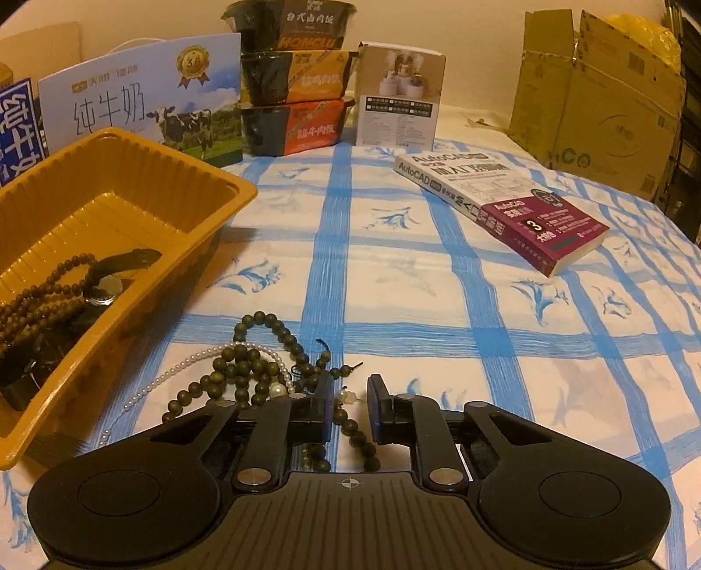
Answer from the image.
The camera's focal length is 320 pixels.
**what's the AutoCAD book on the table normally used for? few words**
learning AutoCAD software

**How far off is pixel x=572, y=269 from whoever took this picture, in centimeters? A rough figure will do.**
Somewhere near 28 cm.

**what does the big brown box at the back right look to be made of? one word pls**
Cardboard

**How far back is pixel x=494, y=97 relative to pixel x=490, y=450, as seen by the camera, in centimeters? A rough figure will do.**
Just about 82 cm.

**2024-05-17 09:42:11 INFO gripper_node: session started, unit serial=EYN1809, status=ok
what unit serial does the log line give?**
The unit serial in the log is EYN1809.

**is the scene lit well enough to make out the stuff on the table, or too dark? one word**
Enough

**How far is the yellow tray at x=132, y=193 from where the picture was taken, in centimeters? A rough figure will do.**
Maybe 26 cm.

